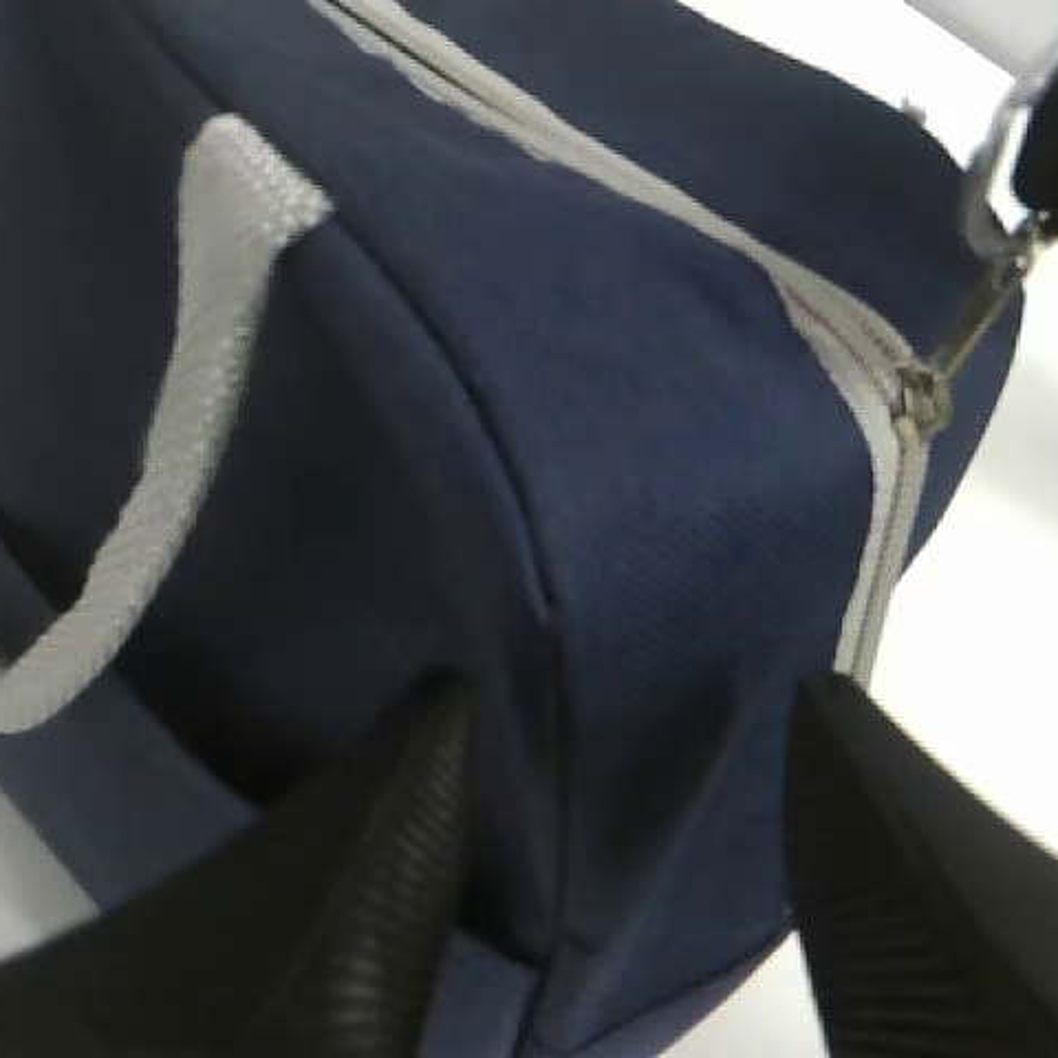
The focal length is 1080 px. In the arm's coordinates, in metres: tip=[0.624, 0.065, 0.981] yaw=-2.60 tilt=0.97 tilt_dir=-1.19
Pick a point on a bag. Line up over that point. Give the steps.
Bag: pixel (470, 441)
Going straight down, the gripper lands at: (642, 778)
Offset right in the image ≈ -0.024 m
Offset up in the image ≈ 0.022 m
Image right, in the arm's axes = (cos(yaw), sin(yaw)) = (cos(-2.60), sin(-2.60)) = (-0.857, -0.516)
Image up, in the arm's axes = (-sin(yaw), cos(yaw)) = (0.516, -0.857)
Move = offset right · image right + offset up · image up = -0.024 · (-0.857, -0.516) + 0.022 · (0.516, -0.857) = (0.032, -0.006) m
New position = tip + move = (0.624, 0.065) + (0.032, -0.006) = (0.656, 0.059) m
Length of the move = √(0.032² + (-0.006)²) = 0.033 m
Lined up already (within 0.02 m)? 0.033 ≥ 0.02, so no
